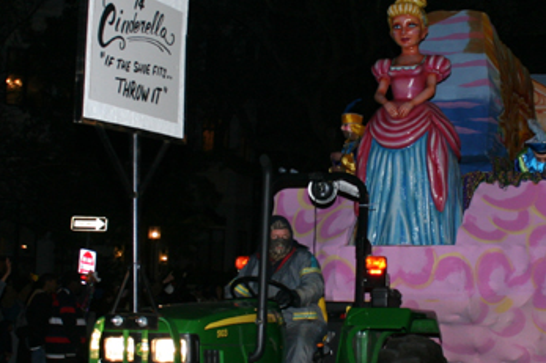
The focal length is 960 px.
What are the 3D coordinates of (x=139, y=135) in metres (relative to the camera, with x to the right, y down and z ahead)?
(-0.77, -0.26, 5.61)

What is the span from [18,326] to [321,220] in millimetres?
5600

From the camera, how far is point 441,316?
8525 mm

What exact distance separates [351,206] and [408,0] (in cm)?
208

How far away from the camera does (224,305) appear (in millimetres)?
5813

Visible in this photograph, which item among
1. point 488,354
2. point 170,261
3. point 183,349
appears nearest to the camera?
point 183,349

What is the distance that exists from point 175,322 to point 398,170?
13.9 ft

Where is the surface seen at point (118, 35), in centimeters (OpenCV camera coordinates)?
(-86, -82, 545)

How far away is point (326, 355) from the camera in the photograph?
6.23 metres

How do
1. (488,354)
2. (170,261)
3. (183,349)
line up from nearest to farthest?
1. (183,349)
2. (488,354)
3. (170,261)

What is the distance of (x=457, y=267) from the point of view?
860 cm

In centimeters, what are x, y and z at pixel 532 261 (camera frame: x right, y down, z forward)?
(228, 70, 829)

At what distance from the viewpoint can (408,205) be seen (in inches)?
349

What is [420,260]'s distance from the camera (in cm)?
877

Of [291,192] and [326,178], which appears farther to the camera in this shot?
[291,192]

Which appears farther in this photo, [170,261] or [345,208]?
[170,261]

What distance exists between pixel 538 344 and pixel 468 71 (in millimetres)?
2857

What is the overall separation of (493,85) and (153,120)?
477 centimetres

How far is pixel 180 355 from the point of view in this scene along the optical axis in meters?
5.11

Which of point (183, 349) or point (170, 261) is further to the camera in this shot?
point (170, 261)

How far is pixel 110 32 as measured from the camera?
5.39 metres

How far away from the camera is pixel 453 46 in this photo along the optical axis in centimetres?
954

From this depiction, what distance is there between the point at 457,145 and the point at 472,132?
1.19 ft
